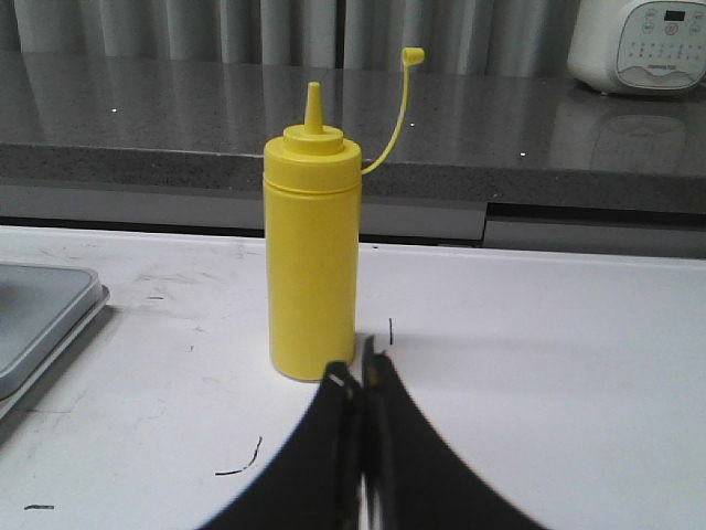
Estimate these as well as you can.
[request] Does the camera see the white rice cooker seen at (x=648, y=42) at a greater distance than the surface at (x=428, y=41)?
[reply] no
